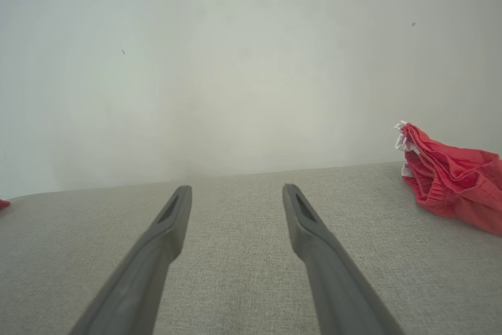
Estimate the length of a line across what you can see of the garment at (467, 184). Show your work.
True size ≈ 6.6 cm
Edges: (456, 217), (480, 150)
Size in pixels = √((480 - 456)² + (217 - 150)²) = 71 px
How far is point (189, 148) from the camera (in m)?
0.556
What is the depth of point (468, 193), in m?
0.188
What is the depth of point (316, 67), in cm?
44.4
